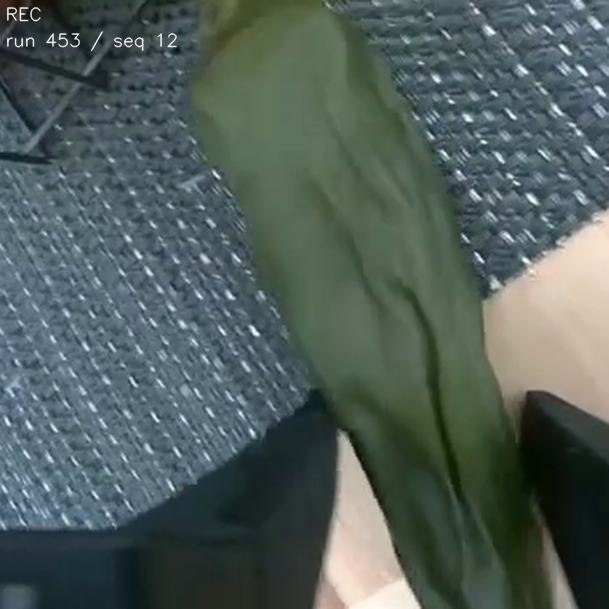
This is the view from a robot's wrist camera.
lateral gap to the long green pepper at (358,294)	0.015 m left
